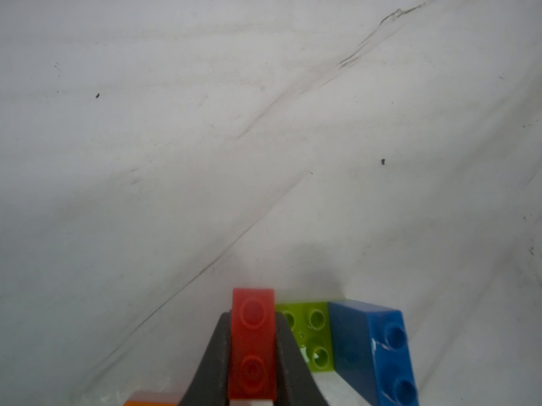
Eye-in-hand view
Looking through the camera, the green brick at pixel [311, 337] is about 0.124m away.
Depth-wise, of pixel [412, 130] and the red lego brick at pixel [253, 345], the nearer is the red lego brick at pixel [253, 345].
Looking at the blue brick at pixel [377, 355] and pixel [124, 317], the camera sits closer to the blue brick at pixel [377, 355].
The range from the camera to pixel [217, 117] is 0.155m.
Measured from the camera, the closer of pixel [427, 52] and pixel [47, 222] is pixel [47, 222].
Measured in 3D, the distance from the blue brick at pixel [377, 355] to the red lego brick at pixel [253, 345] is 0.051m.
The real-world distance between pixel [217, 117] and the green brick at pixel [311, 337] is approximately 0.139m.
